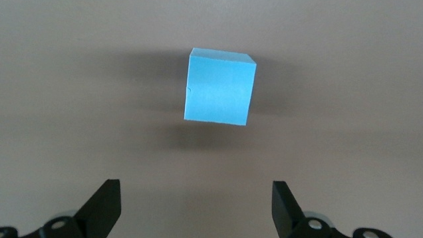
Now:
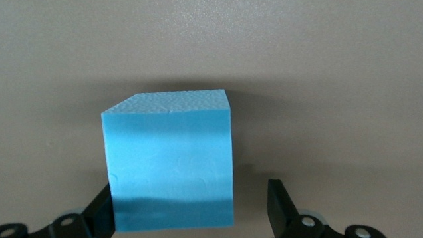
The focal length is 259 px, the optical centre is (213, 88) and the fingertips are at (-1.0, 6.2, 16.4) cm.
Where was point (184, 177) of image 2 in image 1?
[225, 95]
